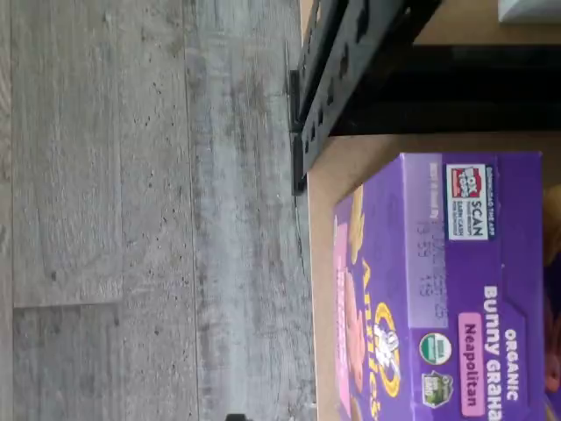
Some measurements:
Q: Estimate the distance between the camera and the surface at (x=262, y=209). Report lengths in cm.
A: 44
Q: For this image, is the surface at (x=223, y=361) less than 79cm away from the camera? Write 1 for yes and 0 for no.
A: 1
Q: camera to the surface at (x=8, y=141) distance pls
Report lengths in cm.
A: 43
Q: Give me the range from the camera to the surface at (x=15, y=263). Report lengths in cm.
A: 42
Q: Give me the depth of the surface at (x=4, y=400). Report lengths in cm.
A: 41
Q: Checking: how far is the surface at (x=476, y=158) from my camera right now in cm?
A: 17
